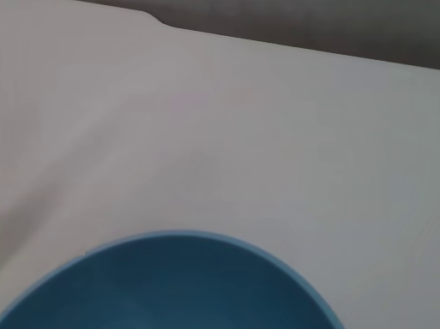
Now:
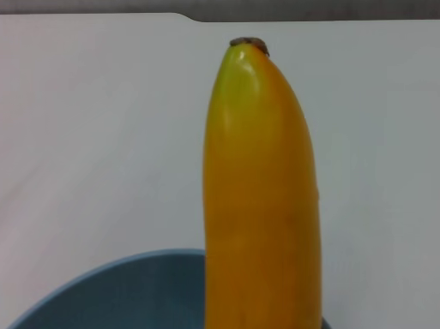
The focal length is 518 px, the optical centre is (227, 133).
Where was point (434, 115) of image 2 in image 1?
[366, 155]
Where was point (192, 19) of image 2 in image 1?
[161, 21]
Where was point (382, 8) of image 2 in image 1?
[340, 42]
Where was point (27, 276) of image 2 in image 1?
out of view
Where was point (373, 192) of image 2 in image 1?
[296, 221]
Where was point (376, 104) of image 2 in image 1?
[317, 136]
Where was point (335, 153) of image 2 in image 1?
[269, 179]
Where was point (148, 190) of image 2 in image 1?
[85, 189]
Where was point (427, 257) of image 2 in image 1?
[331, 290]
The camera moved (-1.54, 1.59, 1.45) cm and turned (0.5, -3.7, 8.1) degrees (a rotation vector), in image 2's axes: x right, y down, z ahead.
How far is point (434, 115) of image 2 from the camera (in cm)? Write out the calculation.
Match in image 1: (366, 155)
Lens distortion: small
Without the rotation = (366, 155) rotated by (-0.5, 3.7, -8.1) degrees = (405, 137)
Parallax in x = 405 - 434 = -29 px
Pixels from centre = 405 - 227 = 178 px
Depth = (focal length × move right - pixels from centre × move ahead) / parallax = (518 × (-1.54) - 178 × 1.45) / (-29) = (-797.72 - 258.1) / (-29) = -1055.82 / (-29) = 36.4 cm
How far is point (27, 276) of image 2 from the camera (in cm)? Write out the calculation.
Match in image 1: out of view, so can't triangulate
Depth ≈ 32.8 cm
